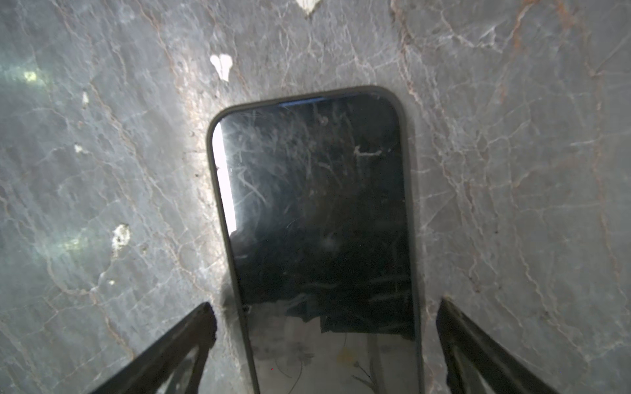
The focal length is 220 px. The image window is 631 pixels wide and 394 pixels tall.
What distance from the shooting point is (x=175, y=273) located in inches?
3.97

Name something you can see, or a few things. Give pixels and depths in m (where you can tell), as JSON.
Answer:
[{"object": "dark phone", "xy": [317, 222], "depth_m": 0.087}, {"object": "phone case", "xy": [409, 204]}]

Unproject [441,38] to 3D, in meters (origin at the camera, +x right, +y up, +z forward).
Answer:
(0.046, 0.055, 0.088)

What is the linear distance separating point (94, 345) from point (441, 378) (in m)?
0.165

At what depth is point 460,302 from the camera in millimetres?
101

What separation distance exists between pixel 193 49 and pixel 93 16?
41 mm

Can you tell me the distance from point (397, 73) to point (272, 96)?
51mm

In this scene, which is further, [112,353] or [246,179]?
[112,353]

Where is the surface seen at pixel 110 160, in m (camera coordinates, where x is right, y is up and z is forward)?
(-0.091, 0.011, 0.095)

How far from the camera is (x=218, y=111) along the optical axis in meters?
0.092

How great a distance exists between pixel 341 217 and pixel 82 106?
11.5cm

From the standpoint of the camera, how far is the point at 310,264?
9.0 centimetres

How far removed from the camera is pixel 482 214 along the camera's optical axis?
0.096 metres

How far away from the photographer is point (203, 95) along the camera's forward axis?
0.300 ft

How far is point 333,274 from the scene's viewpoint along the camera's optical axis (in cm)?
9.0

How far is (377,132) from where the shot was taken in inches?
3.20
